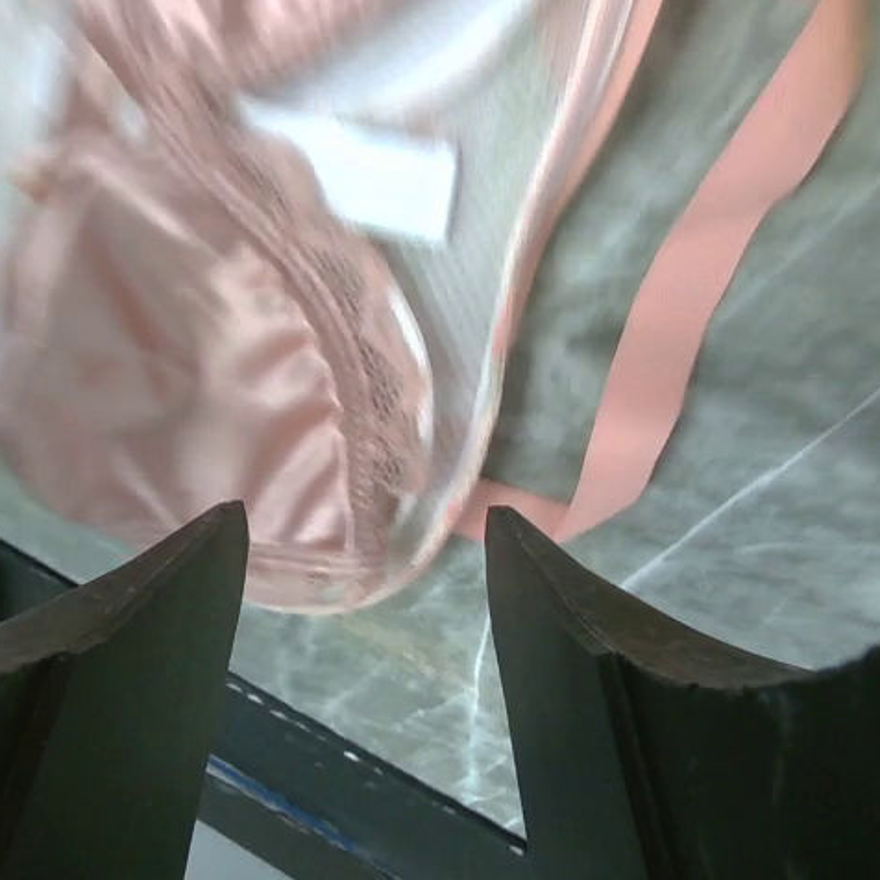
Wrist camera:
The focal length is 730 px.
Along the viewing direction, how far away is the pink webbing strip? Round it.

0.16 m.

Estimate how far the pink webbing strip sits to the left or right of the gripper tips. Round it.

Right 0.09 m.

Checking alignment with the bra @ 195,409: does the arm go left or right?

Left.

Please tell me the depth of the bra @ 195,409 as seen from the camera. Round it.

0.23 m.

